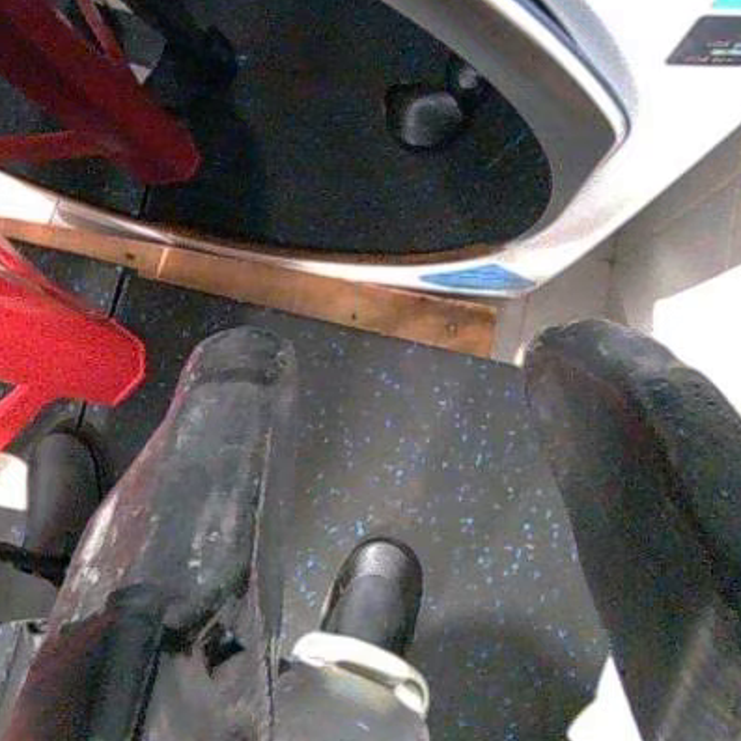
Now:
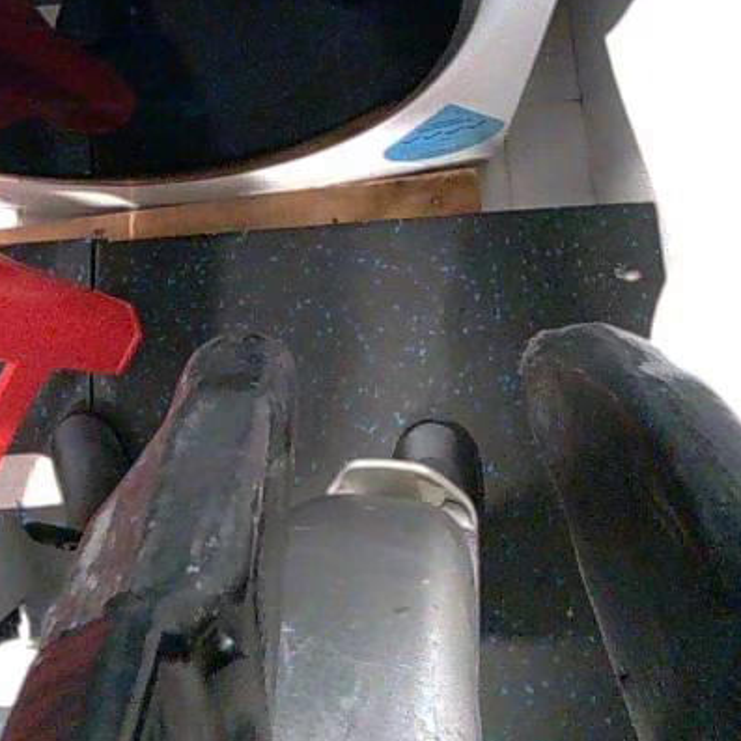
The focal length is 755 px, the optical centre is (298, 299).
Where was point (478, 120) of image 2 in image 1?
[514, 277]
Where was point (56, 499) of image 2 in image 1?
[22, 510]
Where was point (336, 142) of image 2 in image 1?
[378, 263]
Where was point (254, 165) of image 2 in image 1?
[296, 254]
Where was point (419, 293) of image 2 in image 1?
[412, 417]
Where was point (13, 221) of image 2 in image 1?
[49, 215]
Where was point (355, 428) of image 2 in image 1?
[317, 524]
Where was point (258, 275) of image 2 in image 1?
hidden
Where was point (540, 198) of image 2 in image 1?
hidden
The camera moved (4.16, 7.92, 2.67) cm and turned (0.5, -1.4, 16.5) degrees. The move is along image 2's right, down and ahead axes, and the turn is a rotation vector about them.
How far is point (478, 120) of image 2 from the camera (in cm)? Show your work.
In image 1: (514, 277)
Lens distortion: small
Without the rotation = (514, 277) rotated by (-0.5, 1.4, -16.5) degrees = (519, 220)
Shift in y = 220 - 120 = 100 px
Pixels from centre = 220 - 299 = -79 px
Depth = (focal length · move down - pixels from centre · move ahead) / shift = (755 · 7.92 - (-79) · 2.67) / 100 = (5979.6 - (-210.93)) / 100 = 6190.53 / 100 = 61.9 cm
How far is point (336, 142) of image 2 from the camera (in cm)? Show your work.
In image 1: (378, 263)
Lens distortion: small
Without the rotation = (378, 263) rotated by (-0.5, 1.4, -16.5) degrees = (384, 245)
Shift in y = 245 - 142 = 103 px
Pixels from centre = 245 - 299 = -54 px
Depth = (focal length · move down - pixels from centre · move ahead) / shift = (755 · 7.92 - (-54) · 2.67) / 103 = (5979.6 - (-144.18)) / 103 = 6123.78 / 103 = 59.5 cm
